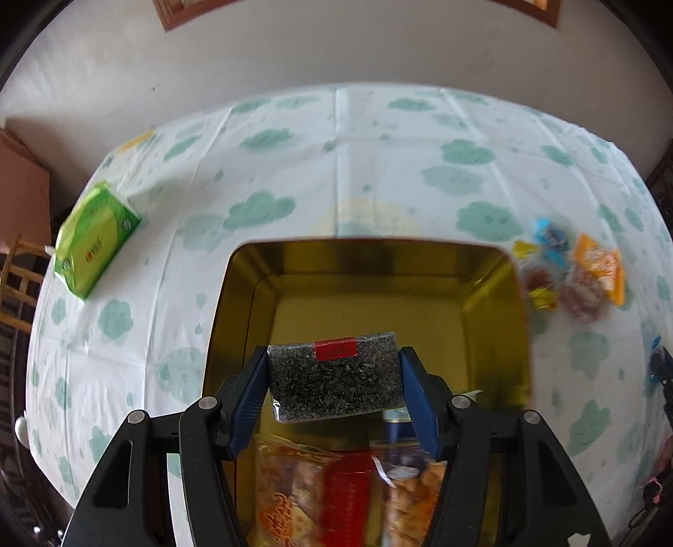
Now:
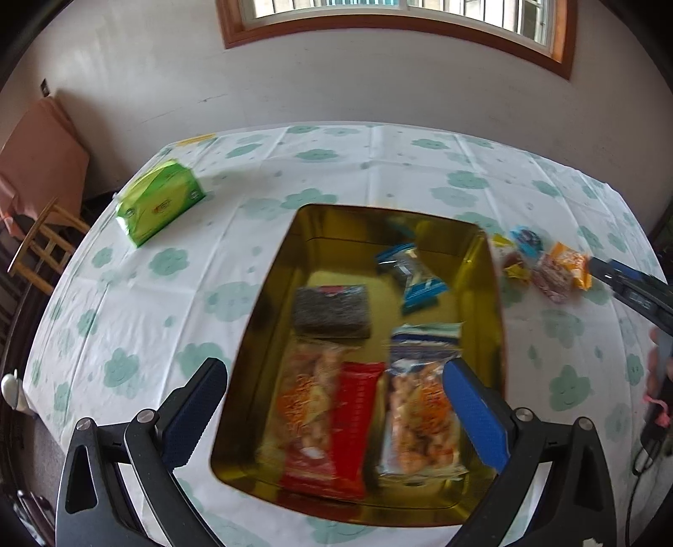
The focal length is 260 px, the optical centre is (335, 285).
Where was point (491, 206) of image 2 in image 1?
[501, 189]
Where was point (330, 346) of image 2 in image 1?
[304, 461]
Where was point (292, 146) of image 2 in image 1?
[237, 131]
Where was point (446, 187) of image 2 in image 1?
[441, 167]
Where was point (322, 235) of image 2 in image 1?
[275, 271]
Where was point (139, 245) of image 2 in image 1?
[85, 298]
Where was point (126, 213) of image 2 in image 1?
[62, 266]
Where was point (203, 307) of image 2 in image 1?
[157, 383]
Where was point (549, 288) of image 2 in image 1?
[579, 308]
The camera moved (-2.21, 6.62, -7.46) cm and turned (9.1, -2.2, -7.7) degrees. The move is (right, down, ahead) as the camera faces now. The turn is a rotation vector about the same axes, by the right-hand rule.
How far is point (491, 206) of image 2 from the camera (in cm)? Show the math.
Match in image 1: (501, 189)
Lens distortion: too large to triangulate
Depth by eye: about 29.1 cm
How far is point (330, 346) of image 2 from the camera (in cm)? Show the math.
Match in image 1: (304, 461)
Lens distortion: too large to triangulate
Depth by eye: about 17.5 cm
